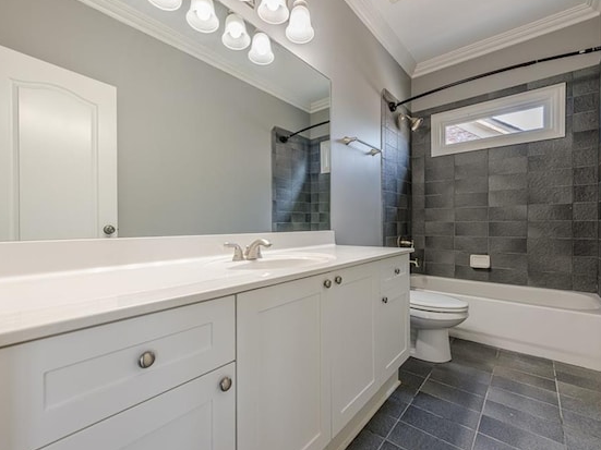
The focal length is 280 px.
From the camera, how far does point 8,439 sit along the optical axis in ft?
1.35

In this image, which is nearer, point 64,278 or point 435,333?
point 64,278

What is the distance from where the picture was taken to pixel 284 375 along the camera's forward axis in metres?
0.85

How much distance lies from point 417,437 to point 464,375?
0.70 meters

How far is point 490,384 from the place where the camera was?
166cm

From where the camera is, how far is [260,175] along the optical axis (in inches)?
59.6

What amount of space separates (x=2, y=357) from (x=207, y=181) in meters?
0.96

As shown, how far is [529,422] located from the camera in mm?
1334

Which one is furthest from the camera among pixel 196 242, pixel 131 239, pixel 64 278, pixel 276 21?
pixel 276 21

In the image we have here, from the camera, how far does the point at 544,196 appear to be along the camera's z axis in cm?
238

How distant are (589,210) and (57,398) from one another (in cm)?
321

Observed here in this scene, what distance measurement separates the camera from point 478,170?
2680 mm

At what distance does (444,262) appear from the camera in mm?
2863

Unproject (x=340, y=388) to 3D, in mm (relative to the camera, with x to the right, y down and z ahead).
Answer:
(155, 626, 1083)

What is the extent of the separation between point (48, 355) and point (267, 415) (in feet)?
1.90

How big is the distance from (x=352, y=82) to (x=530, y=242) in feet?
6.68

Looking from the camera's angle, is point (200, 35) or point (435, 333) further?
point (435, 333)

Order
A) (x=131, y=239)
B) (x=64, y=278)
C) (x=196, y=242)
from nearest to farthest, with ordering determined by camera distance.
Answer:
(x=64, y=278), (x=131, y=239), (x=196, y=242)

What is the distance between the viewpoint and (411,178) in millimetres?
3064

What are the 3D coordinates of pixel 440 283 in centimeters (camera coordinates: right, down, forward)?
(139, 59, 282)

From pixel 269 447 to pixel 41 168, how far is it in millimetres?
1054

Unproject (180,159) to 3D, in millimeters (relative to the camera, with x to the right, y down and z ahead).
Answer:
(-497, -271, 1175)

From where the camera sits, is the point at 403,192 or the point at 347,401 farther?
the point at 403,192
